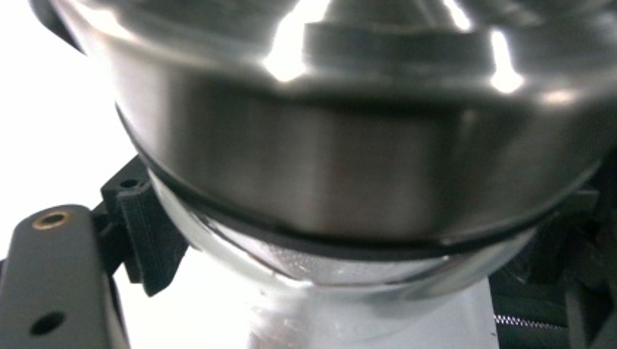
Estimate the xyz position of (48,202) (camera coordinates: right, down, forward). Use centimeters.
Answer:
(-14.5, 1.6, 17.5)

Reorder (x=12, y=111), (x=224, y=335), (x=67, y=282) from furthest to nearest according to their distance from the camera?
(x=12, y=111) → (x=224, y=335) → (x=67, y=282)

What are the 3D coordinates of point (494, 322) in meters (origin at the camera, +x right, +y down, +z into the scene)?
(0.090, 0.072, 0.153)

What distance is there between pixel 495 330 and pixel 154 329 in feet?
0.524

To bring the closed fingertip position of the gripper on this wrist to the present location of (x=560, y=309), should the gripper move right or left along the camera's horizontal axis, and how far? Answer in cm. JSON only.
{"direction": "right", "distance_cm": 12.1}

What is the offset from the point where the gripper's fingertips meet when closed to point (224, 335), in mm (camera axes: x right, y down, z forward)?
(-43, 78, 35)

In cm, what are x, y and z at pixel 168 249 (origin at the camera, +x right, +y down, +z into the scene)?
(-3.6, 1.9, 8.0)

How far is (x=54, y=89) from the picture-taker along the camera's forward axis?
0.226 m

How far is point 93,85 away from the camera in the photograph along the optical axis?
231mm

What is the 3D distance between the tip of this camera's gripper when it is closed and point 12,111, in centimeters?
23.2

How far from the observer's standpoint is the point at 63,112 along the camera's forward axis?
0.699 feet

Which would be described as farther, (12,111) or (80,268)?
(12,111)

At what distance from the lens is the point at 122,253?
75 mm

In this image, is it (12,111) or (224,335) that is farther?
(12,111)

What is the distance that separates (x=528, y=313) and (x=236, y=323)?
5.63 inches

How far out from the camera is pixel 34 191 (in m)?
0.178

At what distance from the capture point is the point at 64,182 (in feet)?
0.598

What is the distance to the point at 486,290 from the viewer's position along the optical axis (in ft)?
0.529

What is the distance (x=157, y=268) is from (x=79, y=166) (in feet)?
0.503

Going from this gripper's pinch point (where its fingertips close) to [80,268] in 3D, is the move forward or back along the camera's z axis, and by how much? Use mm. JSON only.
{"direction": "back", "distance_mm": 51}

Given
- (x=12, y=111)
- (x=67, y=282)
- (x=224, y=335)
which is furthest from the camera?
(x=12, y=111)

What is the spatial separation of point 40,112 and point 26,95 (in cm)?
2.3

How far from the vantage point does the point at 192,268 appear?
0.158 m

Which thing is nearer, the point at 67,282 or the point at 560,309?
the point at 67,282

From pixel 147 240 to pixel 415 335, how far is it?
0.129 metres

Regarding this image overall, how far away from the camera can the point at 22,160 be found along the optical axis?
18.9 centimetres

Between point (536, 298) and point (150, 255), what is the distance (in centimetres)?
18.1
